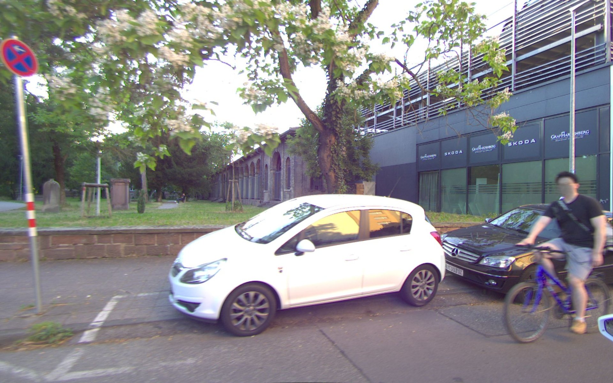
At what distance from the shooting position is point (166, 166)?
40.5 meters

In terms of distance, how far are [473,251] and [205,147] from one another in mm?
42596

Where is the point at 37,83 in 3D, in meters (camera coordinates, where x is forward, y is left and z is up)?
(5.53, 4.78, 1.86)

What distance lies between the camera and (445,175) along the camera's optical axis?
2103 centimetres

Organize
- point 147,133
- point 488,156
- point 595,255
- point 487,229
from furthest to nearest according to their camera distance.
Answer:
point 488,156 > point 147,133 > point 487,229 > point 595,255

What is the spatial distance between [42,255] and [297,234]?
220 inches

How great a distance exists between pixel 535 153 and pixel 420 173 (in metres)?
9.82

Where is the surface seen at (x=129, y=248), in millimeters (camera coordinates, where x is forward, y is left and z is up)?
(6579, 3758, -1093)

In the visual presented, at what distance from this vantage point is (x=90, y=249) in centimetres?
641

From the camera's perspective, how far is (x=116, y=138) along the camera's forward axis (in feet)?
41.9

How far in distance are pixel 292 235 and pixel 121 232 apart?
4681 millimetres

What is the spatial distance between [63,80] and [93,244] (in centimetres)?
372

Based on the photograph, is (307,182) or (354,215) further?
(307,182)

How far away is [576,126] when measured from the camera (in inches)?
444

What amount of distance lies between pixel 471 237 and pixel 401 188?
15.0 metres

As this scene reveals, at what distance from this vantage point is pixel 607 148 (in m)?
10.5

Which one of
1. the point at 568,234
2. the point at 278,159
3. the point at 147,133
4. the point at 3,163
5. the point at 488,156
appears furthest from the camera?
the point at 3,163

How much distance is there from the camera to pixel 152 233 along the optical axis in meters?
6.77

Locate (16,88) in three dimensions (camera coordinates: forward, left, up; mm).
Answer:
(3709, 3447, 1190)

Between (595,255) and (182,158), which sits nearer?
(595,255)

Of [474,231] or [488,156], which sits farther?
[488,156]

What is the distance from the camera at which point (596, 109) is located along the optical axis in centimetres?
1078

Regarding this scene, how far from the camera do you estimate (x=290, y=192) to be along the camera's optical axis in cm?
2329
